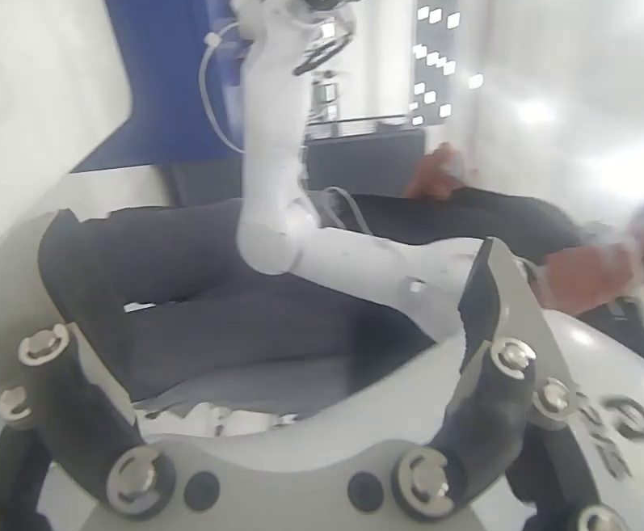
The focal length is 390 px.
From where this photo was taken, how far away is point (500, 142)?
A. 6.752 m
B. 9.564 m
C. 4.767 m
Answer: A
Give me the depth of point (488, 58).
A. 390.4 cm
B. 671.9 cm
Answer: B
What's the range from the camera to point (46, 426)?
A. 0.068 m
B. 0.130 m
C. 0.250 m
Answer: A
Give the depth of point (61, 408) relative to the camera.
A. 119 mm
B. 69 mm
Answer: B
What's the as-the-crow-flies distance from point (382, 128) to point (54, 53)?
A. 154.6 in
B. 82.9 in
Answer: B
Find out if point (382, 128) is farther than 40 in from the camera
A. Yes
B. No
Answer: A
